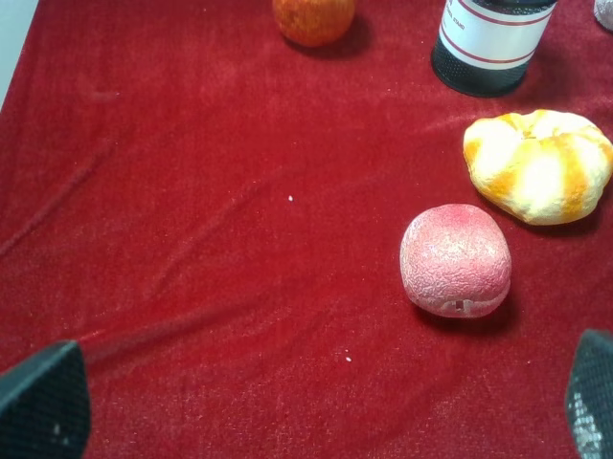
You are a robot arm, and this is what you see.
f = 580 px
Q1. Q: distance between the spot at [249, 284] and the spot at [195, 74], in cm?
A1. 20.5 centimeters

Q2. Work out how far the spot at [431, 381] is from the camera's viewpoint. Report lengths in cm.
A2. 36.5 centimeters

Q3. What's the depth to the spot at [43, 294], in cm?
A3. 38.9 centimeters

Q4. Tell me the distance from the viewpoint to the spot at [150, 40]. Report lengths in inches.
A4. 20.4 inches

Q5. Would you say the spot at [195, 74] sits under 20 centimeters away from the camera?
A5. no

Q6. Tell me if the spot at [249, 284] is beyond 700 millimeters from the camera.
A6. no

